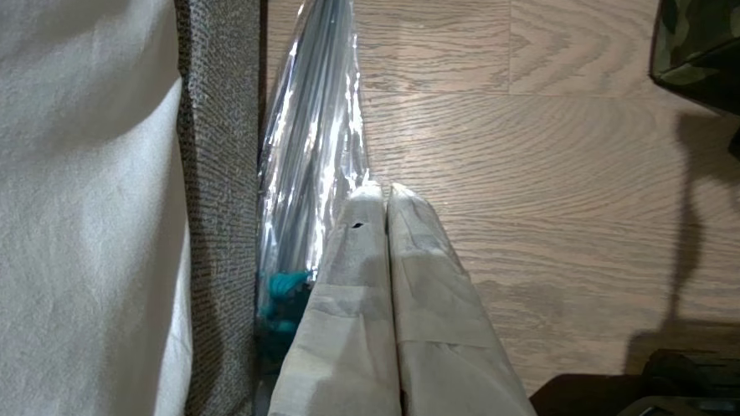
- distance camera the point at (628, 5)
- 613 mm
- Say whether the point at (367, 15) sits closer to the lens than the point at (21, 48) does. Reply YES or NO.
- NO
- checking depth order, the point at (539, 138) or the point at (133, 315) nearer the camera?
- The point at (133, 315)
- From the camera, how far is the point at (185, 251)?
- 248 mm
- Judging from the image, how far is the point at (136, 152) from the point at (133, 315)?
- 65 mm
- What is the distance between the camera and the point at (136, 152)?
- 205 mm
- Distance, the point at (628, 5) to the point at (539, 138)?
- 174 mm
